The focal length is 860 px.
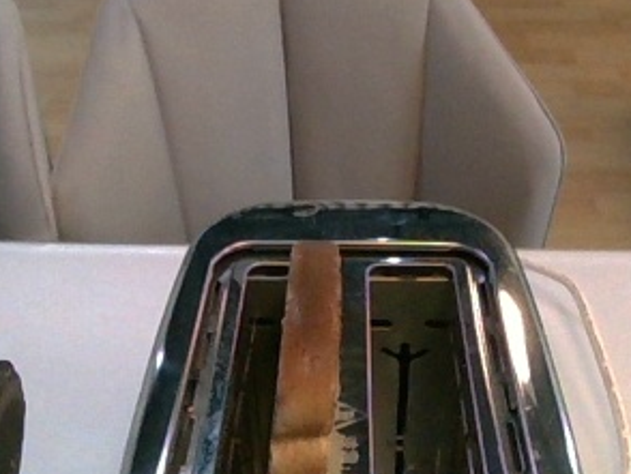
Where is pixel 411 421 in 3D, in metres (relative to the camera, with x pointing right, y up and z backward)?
(0.049, -0.094, -0.440)

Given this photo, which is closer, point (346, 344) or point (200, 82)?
point (346, 344)

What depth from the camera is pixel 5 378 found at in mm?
96

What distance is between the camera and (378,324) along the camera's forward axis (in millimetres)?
403

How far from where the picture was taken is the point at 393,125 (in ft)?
2.98

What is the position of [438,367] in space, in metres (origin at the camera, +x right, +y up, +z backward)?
(0.058, -0.062, -0.408)

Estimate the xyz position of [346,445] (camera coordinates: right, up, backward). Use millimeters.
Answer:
(11, -72, -298)

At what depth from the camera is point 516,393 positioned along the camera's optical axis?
321 millimetres

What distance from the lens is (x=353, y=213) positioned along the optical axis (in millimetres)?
416

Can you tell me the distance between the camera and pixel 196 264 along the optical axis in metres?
0.39

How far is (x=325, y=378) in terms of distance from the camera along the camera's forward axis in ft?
1.00

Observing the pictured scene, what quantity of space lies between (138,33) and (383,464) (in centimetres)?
53.0

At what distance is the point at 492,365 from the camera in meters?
0.34

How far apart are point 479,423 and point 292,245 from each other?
0.12m

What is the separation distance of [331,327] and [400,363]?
0.10m

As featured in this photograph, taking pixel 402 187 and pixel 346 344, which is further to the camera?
pixel 402 187

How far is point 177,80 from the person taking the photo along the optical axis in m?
0.85

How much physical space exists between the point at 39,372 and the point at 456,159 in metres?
0.48

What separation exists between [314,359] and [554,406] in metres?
0.09

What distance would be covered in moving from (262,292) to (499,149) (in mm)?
538
